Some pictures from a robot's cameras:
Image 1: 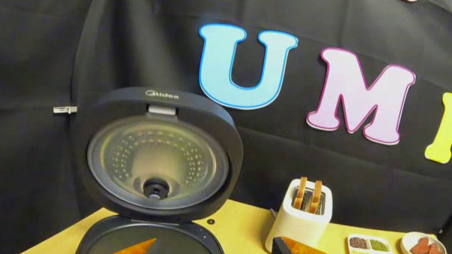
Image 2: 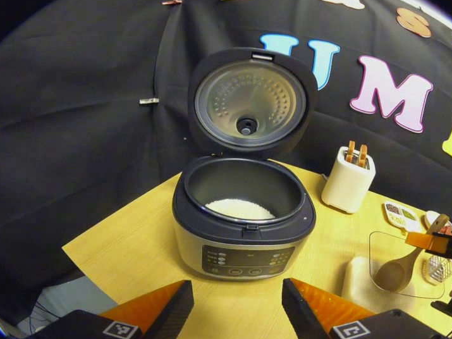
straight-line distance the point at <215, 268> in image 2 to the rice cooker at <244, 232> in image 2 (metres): 0.09
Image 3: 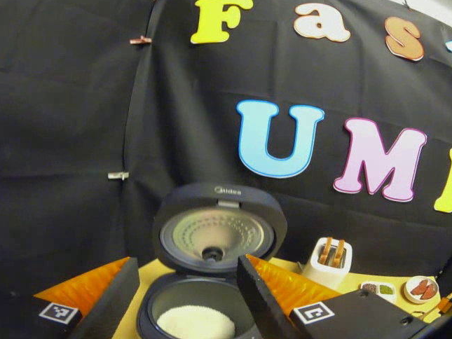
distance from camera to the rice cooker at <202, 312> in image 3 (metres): 0.41
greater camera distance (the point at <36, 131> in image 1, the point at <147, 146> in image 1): point at <36, 131> in image 1
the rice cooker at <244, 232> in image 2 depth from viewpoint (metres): 0.24
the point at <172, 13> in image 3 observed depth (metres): 0.92
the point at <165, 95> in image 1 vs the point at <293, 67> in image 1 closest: point at <165, 95> in image 1
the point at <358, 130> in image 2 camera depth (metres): 0.67
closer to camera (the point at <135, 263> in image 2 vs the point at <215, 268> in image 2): point at <215, 268> in image 2
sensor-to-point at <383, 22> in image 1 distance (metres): 0.62
